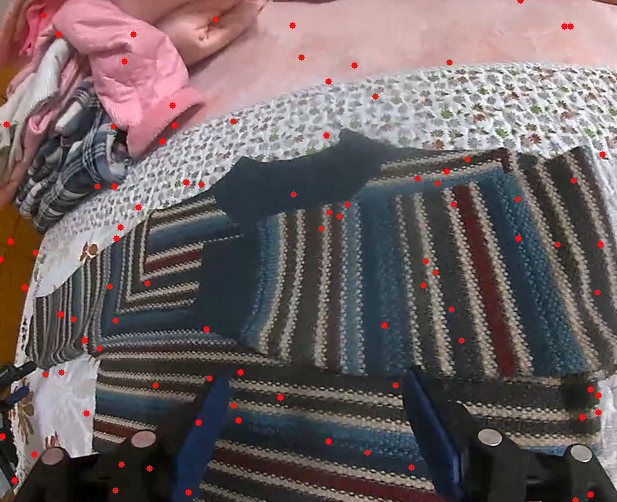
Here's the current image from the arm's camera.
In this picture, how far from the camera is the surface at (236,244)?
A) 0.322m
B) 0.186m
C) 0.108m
A
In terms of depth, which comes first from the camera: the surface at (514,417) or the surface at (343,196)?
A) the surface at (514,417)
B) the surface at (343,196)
A
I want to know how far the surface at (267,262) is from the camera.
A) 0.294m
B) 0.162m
A
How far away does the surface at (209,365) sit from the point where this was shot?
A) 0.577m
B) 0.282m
B
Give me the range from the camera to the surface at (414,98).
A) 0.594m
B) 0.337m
B
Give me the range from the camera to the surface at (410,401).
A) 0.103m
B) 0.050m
A
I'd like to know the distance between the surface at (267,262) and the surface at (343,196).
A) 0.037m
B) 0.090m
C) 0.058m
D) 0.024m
B
